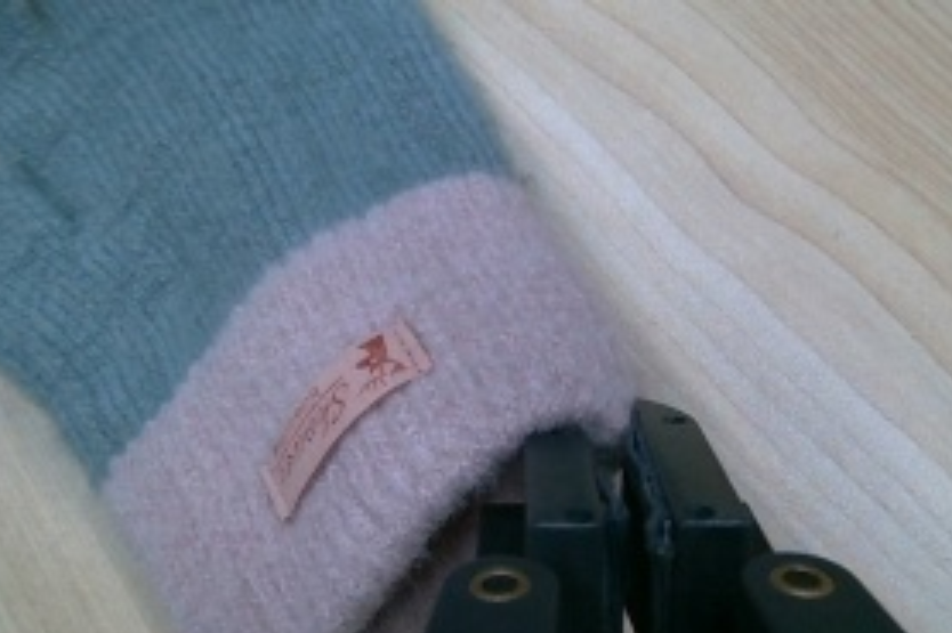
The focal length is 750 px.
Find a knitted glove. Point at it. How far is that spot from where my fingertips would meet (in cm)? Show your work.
Where the fingertips would meet: pixel (598, 467), depth ≈ 11.2 cm
Knitted glove: pixel (241, 200), depth ≈ 15.7 cm
Ahead = object depth - fingertip depth = 15.7 - 11.2 = 4.5 cm
Right of the fingertips ≈ -7.2 cm
Down from the fingertips ≈ -5.3 cm
Straight-line distance = sqrt(ahead^2 + right^2 + down^2) = sqrt(4.5^2 + (-7.2)^2 + (-5.3)^2) = 10.0 cm
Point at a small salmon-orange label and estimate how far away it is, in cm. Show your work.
Location: (378, 367)
Opposite edges: (267, 485), (411, 334)
Span in pixels = sqrt((411 - 267)^2 + (485 - 334)^2) = 209 px
Actual span ≈ 3.6 cm
Distance = focal length * actual span / span in pixels = 750 * 3.6 / 209 = 12.9 cm
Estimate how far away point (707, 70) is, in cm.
17.9
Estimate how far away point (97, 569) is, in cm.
14.8
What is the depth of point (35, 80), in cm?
16.4
